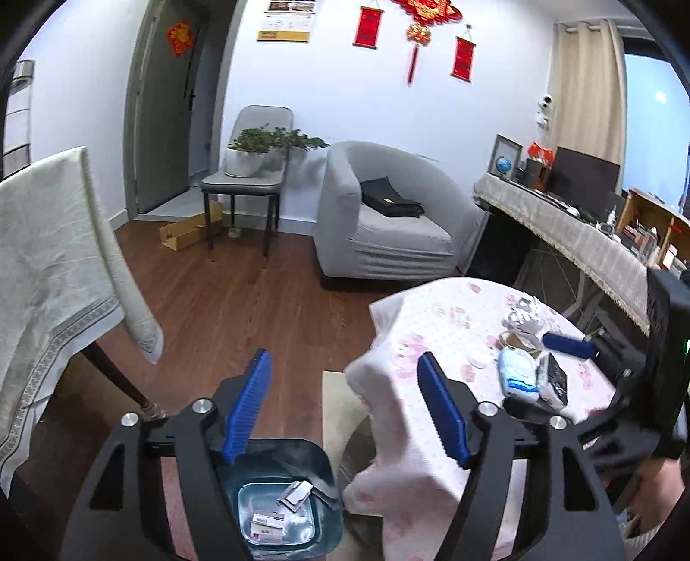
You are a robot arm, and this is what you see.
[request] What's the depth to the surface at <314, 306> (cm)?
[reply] I'd estimate 114.8 cm.
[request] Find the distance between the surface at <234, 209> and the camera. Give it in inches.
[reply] Somewhere near 60.2 in.
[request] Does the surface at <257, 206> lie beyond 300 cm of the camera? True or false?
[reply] false
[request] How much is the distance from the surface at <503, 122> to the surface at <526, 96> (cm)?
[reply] Just about 33.8 cm.
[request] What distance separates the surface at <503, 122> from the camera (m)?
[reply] I'd say 1.306 m.
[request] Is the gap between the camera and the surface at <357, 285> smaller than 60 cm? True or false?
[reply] false
